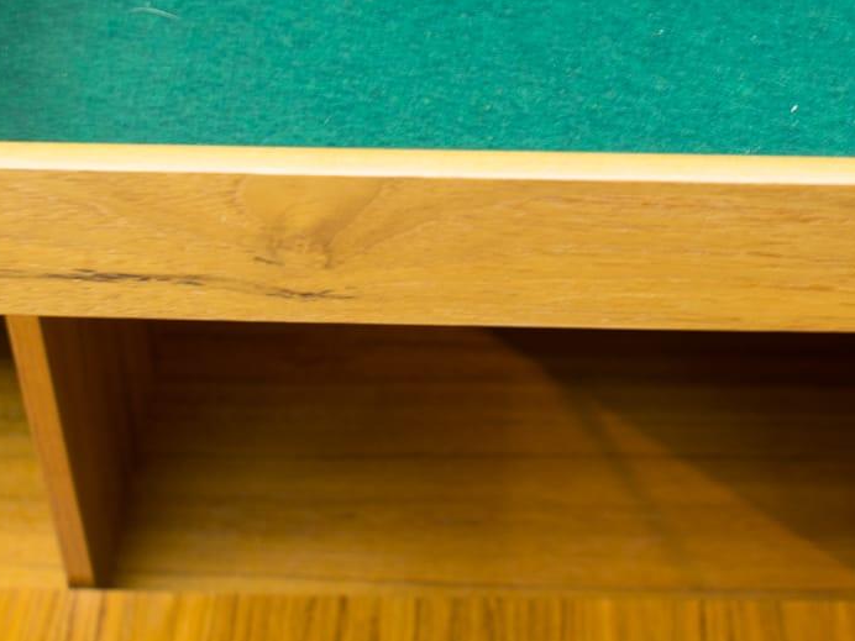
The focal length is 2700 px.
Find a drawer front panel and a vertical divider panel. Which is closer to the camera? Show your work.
Drawer front panel: pixel (588, 250), depth: about 71.4 cm
Vertical divider panel: pixel (84, 427), depth: about 91.4 cm
Depths: 71.4 < 91.4
Closer to the camera: drawer front panel
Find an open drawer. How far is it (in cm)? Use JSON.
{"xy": [597, 30], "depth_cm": 80.0}
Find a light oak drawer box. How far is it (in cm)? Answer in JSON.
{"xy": [608, 196], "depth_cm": 70.5}
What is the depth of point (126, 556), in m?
0.959
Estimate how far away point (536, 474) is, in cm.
100.3
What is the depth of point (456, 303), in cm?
72.4
